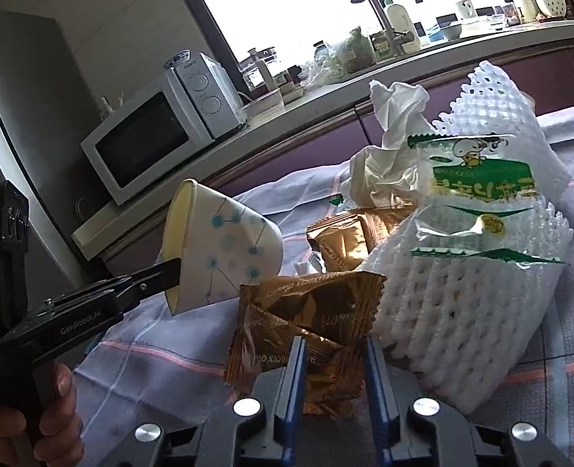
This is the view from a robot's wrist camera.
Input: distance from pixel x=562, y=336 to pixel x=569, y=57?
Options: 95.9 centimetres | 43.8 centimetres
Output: 95.9 centimetres
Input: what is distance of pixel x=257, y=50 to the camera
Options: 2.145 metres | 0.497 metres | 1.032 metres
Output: 1.032 metres
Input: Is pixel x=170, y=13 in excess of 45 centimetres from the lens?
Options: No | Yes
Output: Yes
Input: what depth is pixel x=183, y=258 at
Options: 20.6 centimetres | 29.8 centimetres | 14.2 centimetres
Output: 20.6 centimetres
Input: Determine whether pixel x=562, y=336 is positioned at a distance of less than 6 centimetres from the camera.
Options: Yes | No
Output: No
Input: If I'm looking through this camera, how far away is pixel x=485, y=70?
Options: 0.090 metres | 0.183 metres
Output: 0.183 metres
